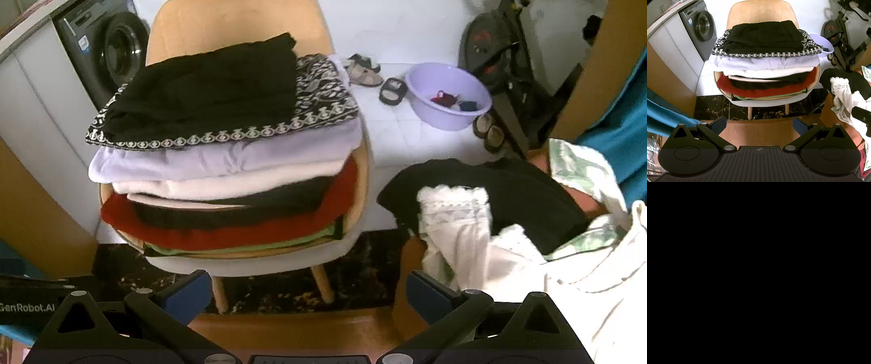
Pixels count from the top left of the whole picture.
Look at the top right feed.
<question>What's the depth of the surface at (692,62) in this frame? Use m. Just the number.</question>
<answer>0.973</answer>
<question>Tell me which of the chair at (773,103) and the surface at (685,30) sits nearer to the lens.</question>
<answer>chair at (773,103)</answer>
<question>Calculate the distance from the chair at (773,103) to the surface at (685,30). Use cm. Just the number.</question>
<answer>113.6</answer>
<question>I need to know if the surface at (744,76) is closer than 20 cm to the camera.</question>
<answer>Nope.</answer>
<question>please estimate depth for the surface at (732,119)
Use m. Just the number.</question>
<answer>0.880</answer>
